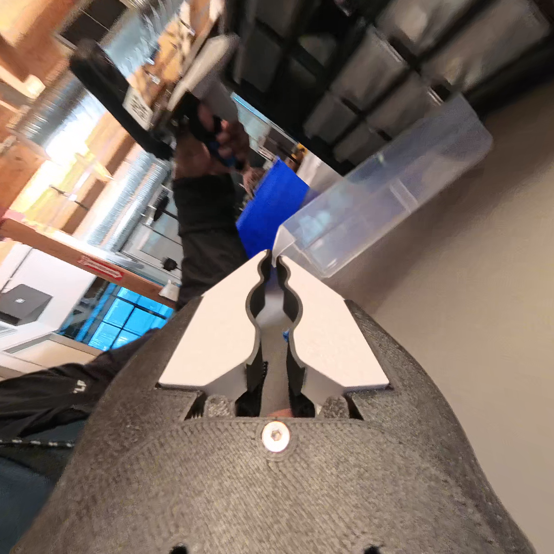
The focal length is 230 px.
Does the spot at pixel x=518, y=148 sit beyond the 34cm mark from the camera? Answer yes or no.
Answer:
no
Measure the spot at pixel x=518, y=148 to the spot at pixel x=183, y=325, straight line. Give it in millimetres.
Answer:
About 212mm apart.
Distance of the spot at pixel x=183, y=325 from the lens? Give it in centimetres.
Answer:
Around 8.2cm.
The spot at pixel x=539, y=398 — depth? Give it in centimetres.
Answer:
I'd estimate 8.5cm.
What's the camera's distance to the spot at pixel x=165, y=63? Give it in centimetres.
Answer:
Its depth is about 382.8cm.
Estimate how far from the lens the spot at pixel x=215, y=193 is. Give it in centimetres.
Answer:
Roughly 34.7cm from the viewpoint.
